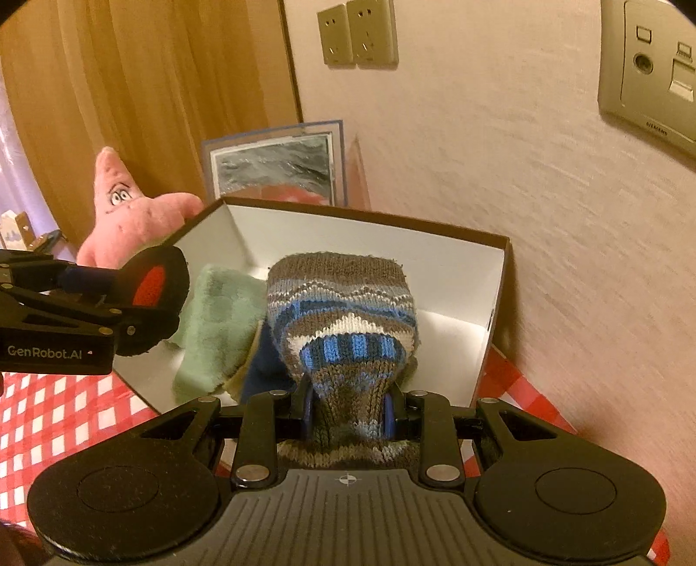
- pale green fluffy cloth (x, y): (218,322)
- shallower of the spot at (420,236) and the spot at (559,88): The spot at (559,88)
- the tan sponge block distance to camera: Can't see any tan sponge block
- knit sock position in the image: (344,314)
